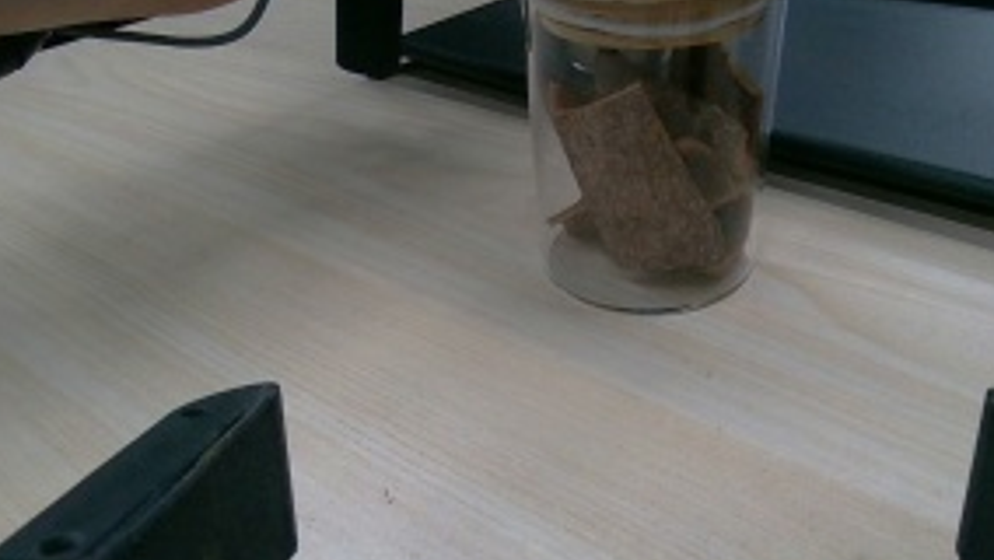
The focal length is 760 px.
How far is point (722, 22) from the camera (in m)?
0.166
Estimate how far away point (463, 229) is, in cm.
25.2
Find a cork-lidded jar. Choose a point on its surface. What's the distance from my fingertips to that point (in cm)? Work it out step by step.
Where the fingertips would meet: pixel (612, 409), depth: about 11.2 cm
Cork-lidded jar: pixel (652, 15), depth: about 16.3 cm
Forward = object depth - fingertip depth = 16.3 - 11.2 = 5.1 cm
Right of the fingertips: about 1.3 cm
Down from the fingertips: about -8.1 cm
Distance = sqrt(forward^2 + right^2 + down^2) = sqrt(5.1^2 + 1.3^2 + (-8.1)^2) = 9.7 cm
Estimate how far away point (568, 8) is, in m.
0.167
